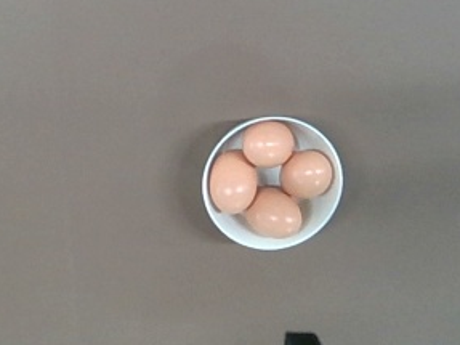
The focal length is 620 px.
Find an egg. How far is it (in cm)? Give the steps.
Pixel: (231, 174)
Edges: (233, 151), (233, 212)
Size in pixels = 212 − 151 = 61 px
Physical size ≈ 5.1 cm
Distance = focal length × physical size ÷ size in pixels = 620 × 5.1 ÷ 61 = 51.8 cm
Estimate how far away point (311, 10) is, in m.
0.534
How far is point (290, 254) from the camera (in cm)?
58.6
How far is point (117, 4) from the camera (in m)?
0.534
